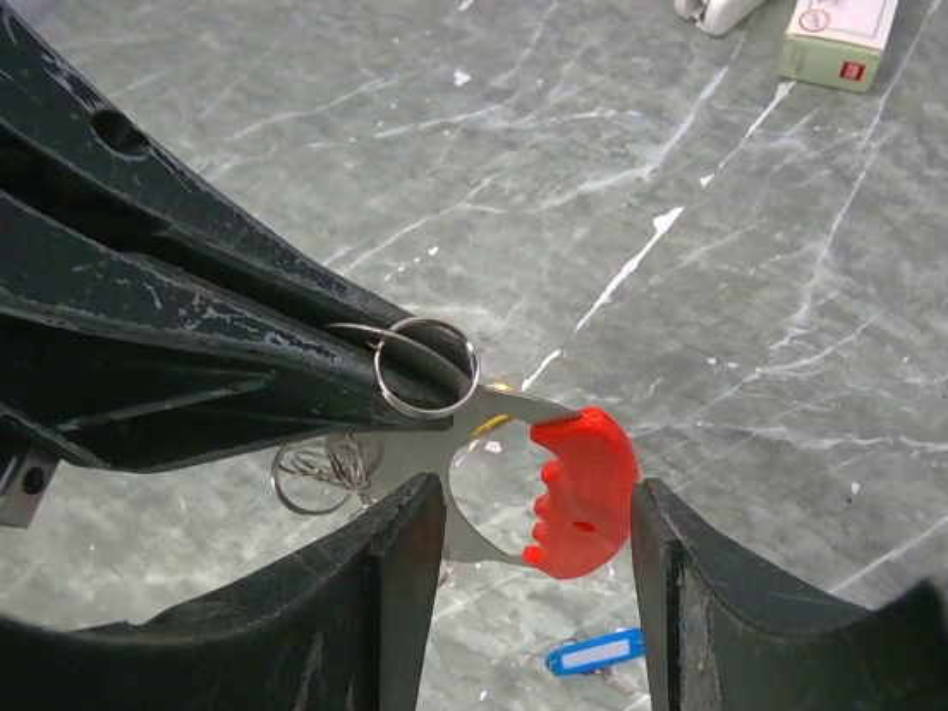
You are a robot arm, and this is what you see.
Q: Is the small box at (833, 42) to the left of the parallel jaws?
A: No
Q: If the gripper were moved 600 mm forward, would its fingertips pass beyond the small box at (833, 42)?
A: Yes
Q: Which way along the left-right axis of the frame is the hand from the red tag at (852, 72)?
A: Left
